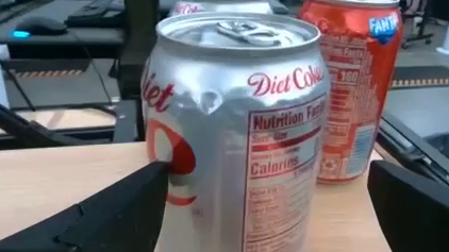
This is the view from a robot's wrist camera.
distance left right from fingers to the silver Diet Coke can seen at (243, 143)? 1.0 cm left
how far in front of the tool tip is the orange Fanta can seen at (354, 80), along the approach 9.5 cm
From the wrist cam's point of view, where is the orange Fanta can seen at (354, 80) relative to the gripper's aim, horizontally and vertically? 5.5 cm right, then 0.4 cm up
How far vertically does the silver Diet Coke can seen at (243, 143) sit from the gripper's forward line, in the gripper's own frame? 1.0 cm up
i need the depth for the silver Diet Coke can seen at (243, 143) 10.4 cm
